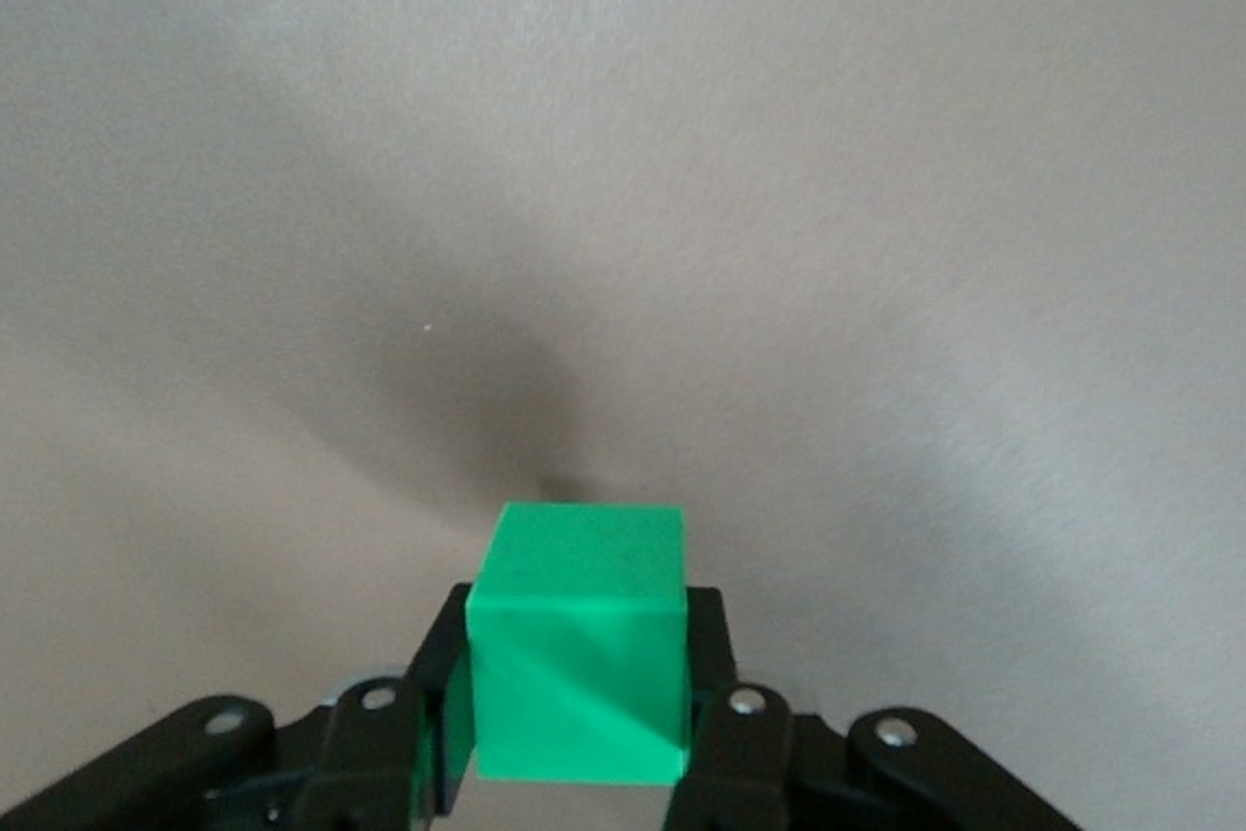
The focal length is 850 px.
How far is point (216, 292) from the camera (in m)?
0.187
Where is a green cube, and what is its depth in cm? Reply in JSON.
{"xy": [579, 599], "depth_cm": 12.8}
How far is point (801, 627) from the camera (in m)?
0.200
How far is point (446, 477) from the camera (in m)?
0.194
